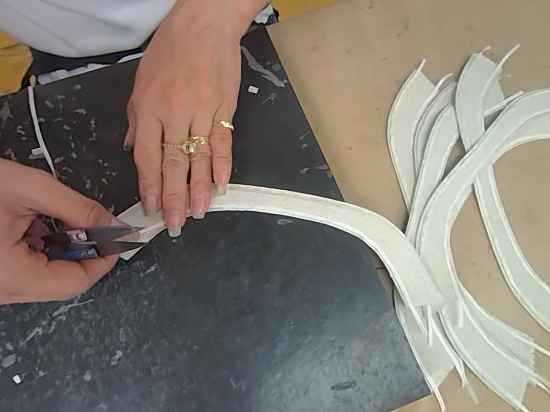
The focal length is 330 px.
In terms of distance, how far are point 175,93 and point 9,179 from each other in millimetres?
103

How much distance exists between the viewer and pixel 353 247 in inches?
9.09

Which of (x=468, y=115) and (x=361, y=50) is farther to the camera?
(x=361, y=50)

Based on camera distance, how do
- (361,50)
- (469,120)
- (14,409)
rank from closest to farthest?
(14,409), (469,120), (361,50)

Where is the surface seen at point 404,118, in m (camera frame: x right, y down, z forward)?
(0.112, -0.075, 0.279)

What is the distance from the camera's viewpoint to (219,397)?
207 millimetres

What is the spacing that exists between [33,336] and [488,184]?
344 millimetres

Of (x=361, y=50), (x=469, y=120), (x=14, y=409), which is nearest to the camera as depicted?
(x=14, y=409)

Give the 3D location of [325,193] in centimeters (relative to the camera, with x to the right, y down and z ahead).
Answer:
(3.7, -1.0, 24.2)

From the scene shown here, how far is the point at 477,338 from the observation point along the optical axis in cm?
22.7

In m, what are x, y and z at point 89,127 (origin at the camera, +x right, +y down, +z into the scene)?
(-0.143, -0.061, 0.260)

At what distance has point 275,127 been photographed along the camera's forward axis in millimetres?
260

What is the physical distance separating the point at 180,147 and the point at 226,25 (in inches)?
3.61

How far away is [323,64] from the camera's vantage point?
0.960 feet

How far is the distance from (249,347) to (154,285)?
7.6 cm

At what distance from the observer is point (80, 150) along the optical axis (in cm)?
25.5

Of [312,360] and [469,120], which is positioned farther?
[469,120]

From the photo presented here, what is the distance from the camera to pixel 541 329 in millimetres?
229

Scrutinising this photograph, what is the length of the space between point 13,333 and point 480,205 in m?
0.344

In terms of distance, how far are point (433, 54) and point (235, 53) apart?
18.2 cm

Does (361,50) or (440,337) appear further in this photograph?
(361,50)

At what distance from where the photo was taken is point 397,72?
0.295 metres

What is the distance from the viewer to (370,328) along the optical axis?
0.215m
